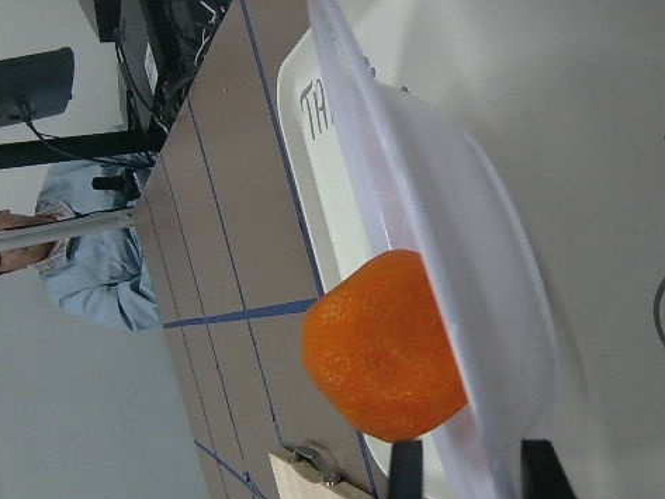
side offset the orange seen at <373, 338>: 0.025m left.
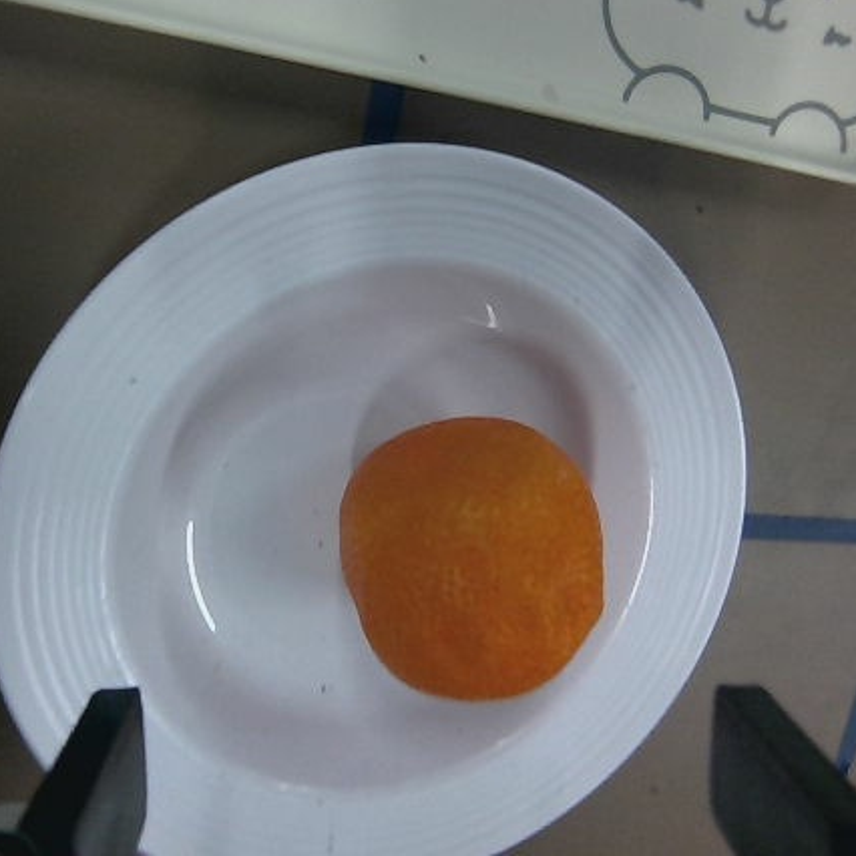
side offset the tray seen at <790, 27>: 0.134m right.
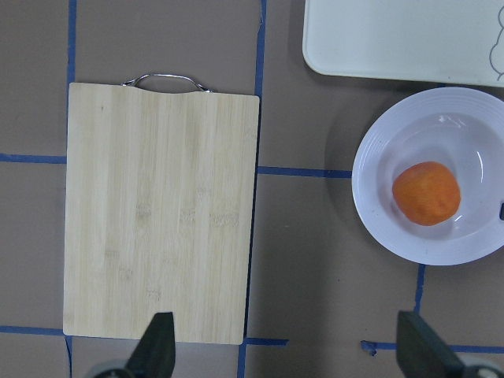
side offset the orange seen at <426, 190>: 0.200m right.
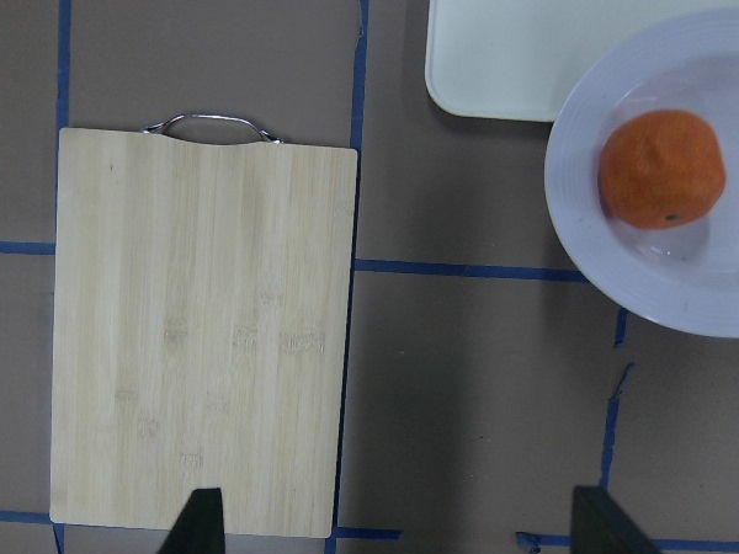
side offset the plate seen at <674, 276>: 0.222m right.
